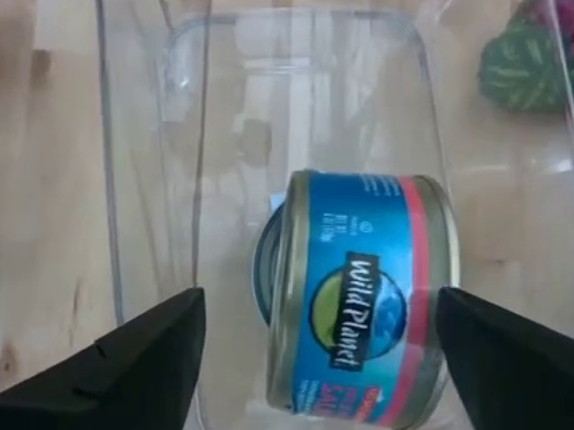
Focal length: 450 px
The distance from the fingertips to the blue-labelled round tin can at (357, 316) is 1.1 centimeters.
